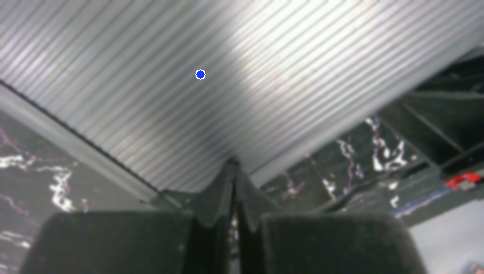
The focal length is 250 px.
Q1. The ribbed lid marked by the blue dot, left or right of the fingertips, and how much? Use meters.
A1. 0.020 metres to the left

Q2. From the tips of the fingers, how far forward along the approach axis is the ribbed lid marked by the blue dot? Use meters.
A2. About 0.043 metres

